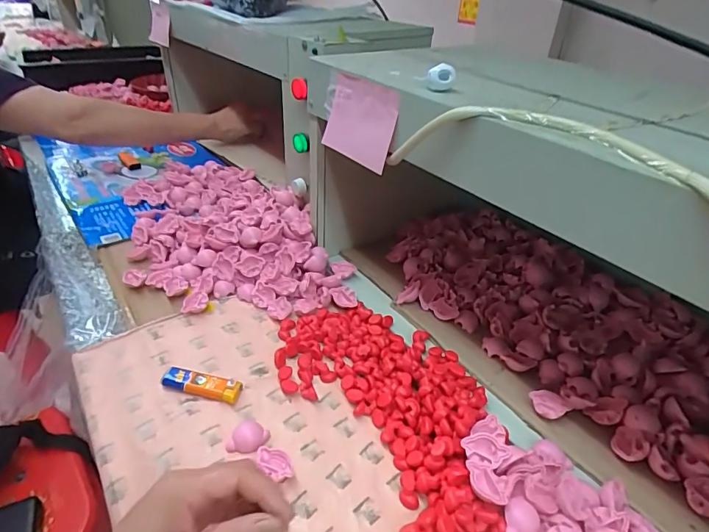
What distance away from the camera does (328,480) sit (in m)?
0.38

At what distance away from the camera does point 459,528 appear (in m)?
0.33

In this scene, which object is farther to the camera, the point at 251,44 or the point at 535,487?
the point at 251,44

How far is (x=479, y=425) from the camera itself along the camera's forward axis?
396 millimetres

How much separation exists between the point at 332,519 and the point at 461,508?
10.2 centimetres

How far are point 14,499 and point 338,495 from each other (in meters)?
0.52

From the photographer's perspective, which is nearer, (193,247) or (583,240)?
(583,240)

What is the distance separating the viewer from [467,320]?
532mm

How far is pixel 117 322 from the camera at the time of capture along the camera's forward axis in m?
0.53

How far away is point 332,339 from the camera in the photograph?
501 millimetres

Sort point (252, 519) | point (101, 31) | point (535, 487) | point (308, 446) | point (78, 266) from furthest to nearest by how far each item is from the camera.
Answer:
point (101, 31), point (78, 266), point (308, 446), point (535, 487), point (252, 519)

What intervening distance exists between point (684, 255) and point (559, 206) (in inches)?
3.31

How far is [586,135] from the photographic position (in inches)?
11.56

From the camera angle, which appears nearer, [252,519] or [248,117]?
[252,519]

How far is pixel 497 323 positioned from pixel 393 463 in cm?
21.0

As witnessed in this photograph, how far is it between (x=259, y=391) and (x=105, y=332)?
0.22 metres

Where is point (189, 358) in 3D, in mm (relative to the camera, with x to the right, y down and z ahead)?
(-182, 102, 484)

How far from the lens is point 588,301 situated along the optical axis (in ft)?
1.79

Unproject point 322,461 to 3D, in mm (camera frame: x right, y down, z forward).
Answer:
(-28, 174, 391)

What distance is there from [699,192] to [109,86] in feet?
5.39

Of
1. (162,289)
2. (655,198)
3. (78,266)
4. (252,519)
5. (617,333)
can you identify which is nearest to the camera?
(655,198)

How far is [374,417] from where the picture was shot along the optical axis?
42.8 centimetres

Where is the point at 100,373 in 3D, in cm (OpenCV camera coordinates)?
(-26.8, 11.4, 46.4)
